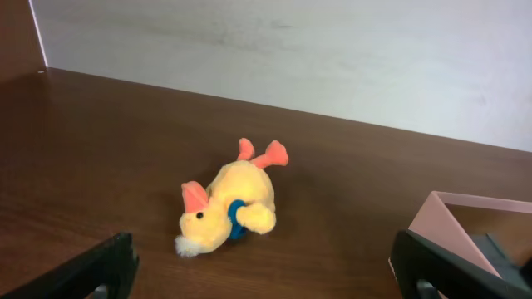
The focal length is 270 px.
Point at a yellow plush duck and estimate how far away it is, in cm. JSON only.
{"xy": [231, 208], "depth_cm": 26.8}
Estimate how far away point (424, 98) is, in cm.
58.1
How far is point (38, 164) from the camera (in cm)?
34.5
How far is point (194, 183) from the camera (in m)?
0.276
